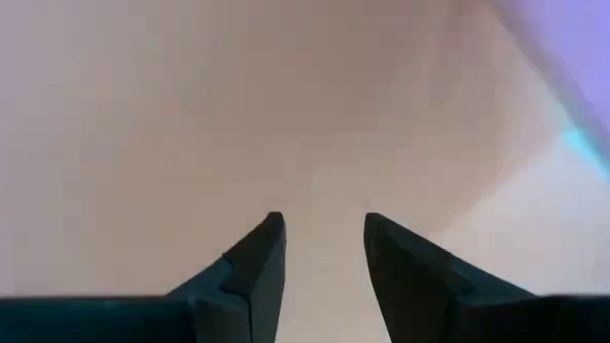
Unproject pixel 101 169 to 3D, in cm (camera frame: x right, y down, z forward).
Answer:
(-8.1, -0.1, 13.1)

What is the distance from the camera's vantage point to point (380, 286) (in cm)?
9.2

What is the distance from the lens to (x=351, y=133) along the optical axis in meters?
0.173

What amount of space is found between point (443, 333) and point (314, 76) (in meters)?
0.127

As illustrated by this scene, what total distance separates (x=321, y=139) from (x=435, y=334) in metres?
0.114

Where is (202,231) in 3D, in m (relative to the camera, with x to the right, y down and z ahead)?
(-0.046, 0.027, 0.149)

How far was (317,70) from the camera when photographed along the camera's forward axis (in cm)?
16.2

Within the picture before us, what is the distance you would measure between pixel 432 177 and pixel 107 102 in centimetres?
16.9

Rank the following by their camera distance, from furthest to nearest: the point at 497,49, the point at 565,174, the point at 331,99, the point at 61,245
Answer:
the point at 565,174, the point at 497,49, the point at 331,99, the point at 61,245

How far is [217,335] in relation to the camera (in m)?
0.041

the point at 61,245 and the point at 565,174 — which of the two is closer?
the point at 61,245

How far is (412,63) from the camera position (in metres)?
0.182

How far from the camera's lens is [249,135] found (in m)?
0.153

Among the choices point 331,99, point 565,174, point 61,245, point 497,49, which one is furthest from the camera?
point 565,174

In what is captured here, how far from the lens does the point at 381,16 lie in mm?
172

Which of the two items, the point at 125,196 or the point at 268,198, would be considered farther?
the point at 268,198

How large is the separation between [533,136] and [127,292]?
10.09 inches

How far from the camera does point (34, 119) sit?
0.396 ft

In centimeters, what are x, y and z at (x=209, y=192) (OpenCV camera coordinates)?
(-4.3, 0.9, 14.8)

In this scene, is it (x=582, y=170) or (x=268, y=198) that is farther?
(x=582, y=170)

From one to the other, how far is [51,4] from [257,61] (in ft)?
0.257

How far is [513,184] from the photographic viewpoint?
224mm

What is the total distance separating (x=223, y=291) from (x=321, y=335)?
0.141m
